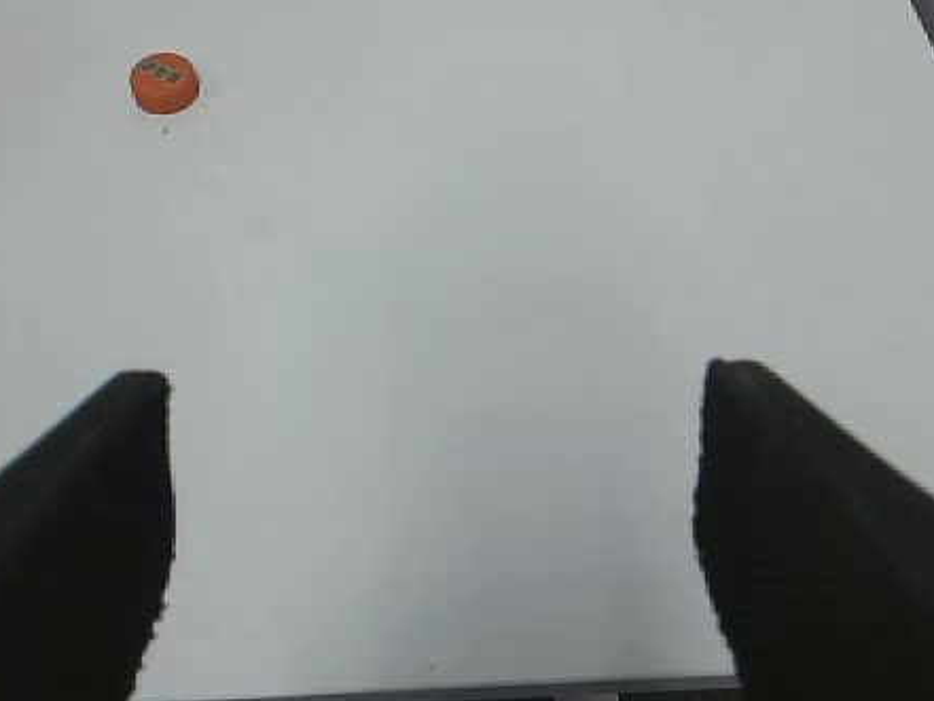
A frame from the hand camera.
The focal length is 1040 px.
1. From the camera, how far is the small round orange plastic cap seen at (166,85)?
47.1 cm
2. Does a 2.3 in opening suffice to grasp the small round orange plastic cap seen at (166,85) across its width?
yes
